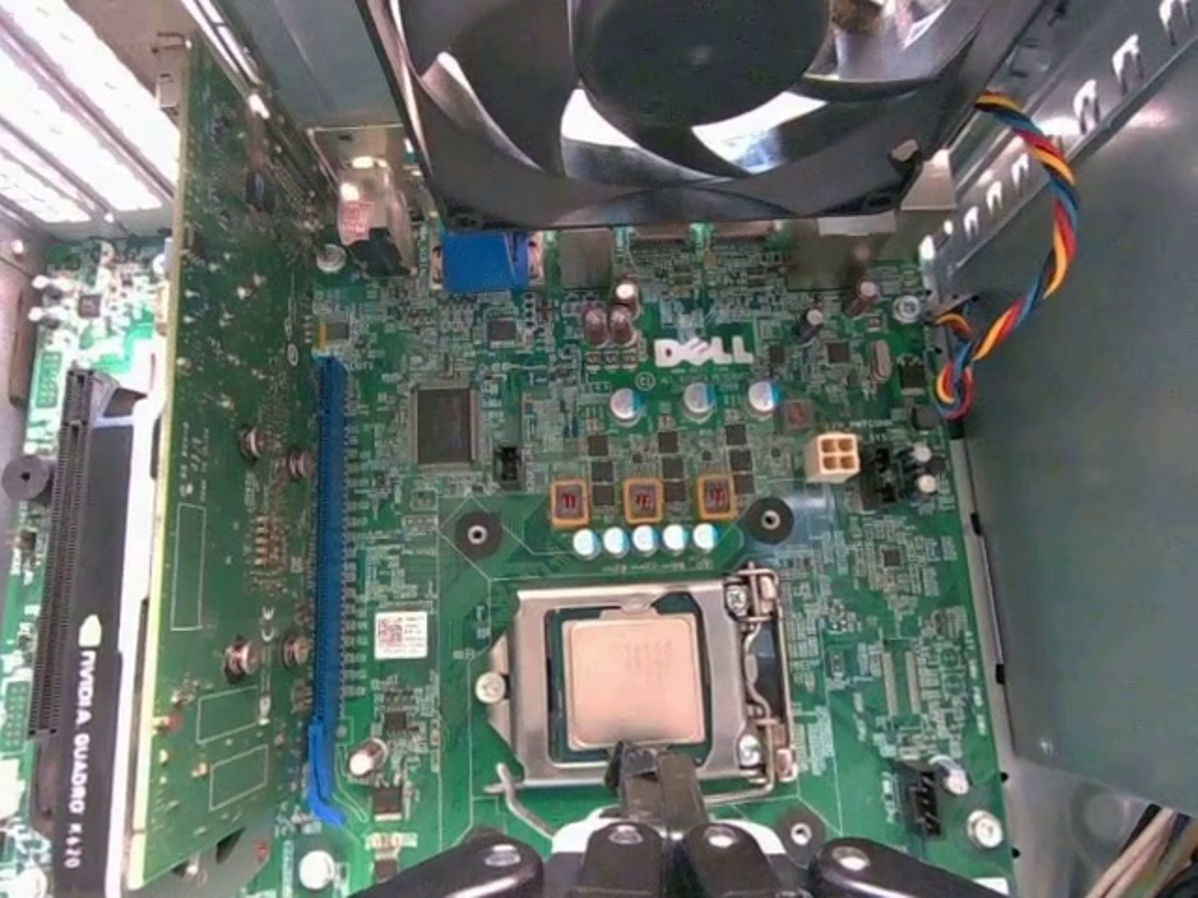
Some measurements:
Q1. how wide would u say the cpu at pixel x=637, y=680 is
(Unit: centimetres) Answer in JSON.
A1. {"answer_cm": 3.2}

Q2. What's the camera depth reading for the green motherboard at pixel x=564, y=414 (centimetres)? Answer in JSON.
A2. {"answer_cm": 19.6}

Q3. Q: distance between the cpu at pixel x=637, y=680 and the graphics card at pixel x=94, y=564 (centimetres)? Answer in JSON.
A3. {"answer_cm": 11.3}

